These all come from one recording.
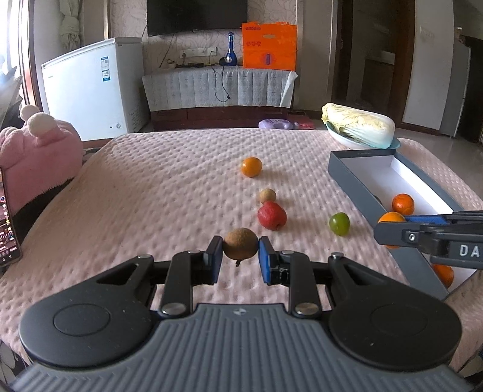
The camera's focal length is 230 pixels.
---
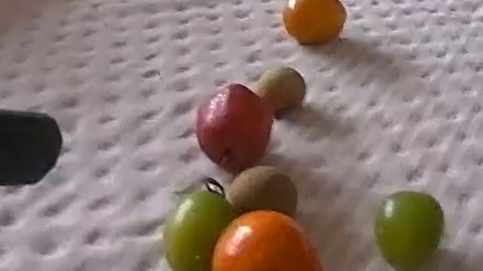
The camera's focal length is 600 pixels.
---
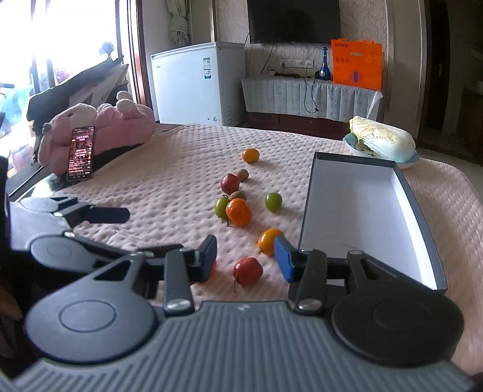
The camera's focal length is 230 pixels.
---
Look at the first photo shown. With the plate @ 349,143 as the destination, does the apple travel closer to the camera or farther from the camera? farther
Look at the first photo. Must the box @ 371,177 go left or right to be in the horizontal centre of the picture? left
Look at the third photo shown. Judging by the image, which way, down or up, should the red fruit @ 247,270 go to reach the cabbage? up
